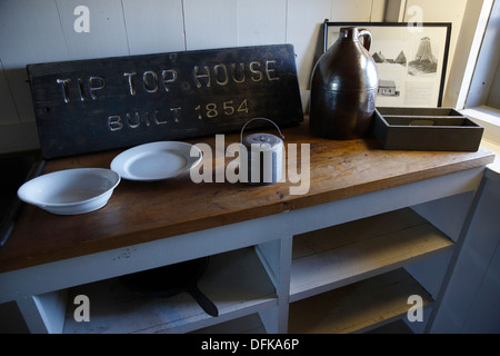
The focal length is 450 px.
What is the distance between the brown stoneware jug at (343, 88) and the metal box at (426, 129), measured point to point, in metres?
about 0.25 m
How wide does the hand have to open to take the tin cup, in metres?
about 0.10 m
need width of the black and white photograph
[metres]
about 0.46 m
